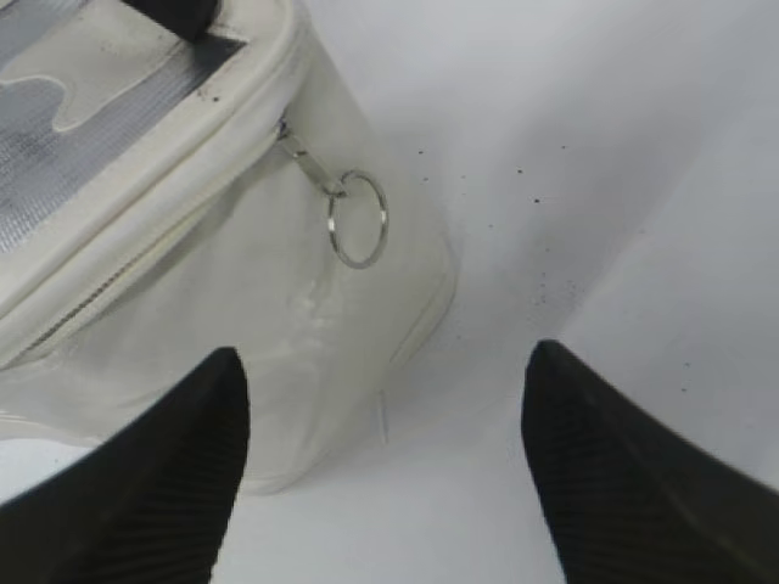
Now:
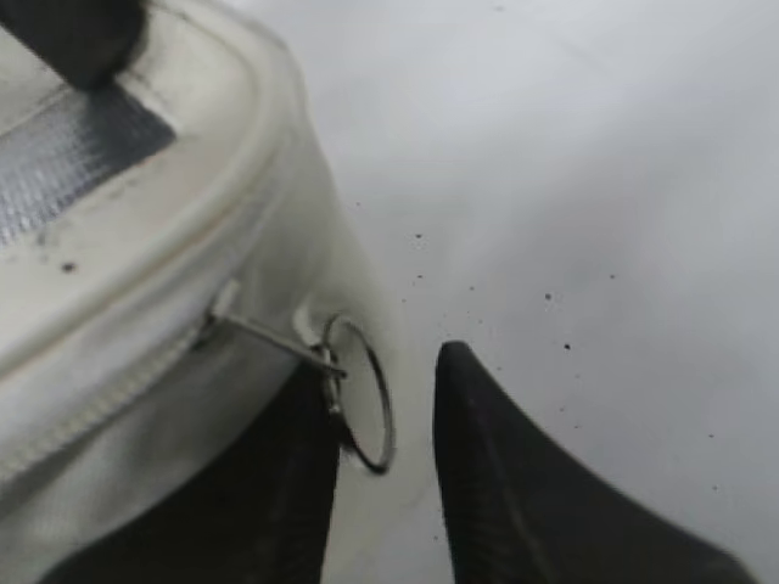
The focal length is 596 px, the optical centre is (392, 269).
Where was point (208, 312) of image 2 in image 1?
[282, 119]
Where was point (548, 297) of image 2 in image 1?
[518, 169]
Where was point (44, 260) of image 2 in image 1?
[203, 100]
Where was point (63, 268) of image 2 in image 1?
[213, 100]
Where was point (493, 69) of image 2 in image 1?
[456, 18]
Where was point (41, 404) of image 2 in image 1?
[218, 157]
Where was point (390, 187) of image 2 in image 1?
[391, 123]
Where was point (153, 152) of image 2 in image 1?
[240, 49]
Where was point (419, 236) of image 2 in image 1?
[418, 151]
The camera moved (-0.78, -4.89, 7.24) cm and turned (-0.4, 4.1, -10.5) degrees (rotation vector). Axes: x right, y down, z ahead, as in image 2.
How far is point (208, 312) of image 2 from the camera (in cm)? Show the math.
In image 1: (282, 119)
Lens distortion: small
With the camera's turn undone = (282, 119) rotated by (0.4, -4.1, 10.5) degrees = (267, 91)
Parallax in y = 91 − 312 = -221 px
Pixels from centre = 91 − 269 = -178 px
Depth = (focal length × move down − pixels from centre × move ahead) ÷ parallax = (596 × (-4.89) − (-178) × 7.24) ÷ (-221) = (-2914.44 − (-1288.72)) ÷ (-221) = -1625.72 ÷ (-221) = 7.4 cm
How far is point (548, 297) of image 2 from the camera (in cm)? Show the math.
In image 1: (518, 169)
Lens distortion: small
With the camera's turn undone = (518, 169) rotated by (0.4, -4.1, 10.5) degrees = (491, 187)
Parallax in y = 187 − 297 = -110 px
Pixels from centre = 187 − 269 = -82 px
Depth = (focal length × move down − pixels from centre × move ahead) ÷ parallax = (596 × (-4.89) − (-82) × 7.24) ÷ (-110) = (-2914.44 − (-593.68)) ÷ (-110) = -2320.76 ÷ (-110) = 21.1 cm
